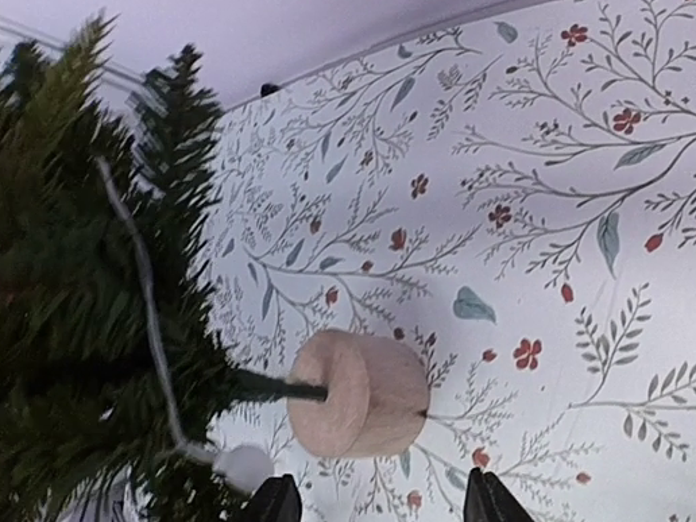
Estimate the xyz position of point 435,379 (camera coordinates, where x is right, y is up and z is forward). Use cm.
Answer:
(5.0, -6.9, 25.8)

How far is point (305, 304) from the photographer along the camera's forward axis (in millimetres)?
377

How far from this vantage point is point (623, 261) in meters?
0.189

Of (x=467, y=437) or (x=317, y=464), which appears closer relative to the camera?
(x=467, y=437)

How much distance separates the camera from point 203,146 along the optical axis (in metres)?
0.169

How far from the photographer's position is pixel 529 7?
26.9 centimetres

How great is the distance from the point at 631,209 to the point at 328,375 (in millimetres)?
184

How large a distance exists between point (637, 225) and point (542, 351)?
7.7 cm

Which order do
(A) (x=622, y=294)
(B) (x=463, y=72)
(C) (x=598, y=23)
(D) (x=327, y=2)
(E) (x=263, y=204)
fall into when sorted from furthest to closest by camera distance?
(E) (x=263, y=204) → (D) (x=327, y=2) → (B) (x=463, y=72) → (C) (x=598, y=23) → (A) (x=622, y=294)

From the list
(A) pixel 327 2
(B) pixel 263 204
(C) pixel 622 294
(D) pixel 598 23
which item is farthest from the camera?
(B) pixel 263 204

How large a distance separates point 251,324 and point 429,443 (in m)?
0.241

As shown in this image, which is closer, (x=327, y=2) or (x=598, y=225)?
(x=598, y=225)

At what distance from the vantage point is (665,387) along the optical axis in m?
0.158

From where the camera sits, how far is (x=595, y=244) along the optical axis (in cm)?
20.2

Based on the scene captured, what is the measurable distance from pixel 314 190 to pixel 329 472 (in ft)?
0.793

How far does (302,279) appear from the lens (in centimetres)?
39.1

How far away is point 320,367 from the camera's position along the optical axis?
0.263 m

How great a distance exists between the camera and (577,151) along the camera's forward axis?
221 mm

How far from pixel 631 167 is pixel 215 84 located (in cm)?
61.0

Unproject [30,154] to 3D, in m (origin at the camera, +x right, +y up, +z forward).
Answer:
(-0.094, 0.031, 0.111)

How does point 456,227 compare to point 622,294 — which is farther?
point 456,227

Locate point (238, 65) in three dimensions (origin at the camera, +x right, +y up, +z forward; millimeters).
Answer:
(-149, 260, 566)

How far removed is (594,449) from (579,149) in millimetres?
154
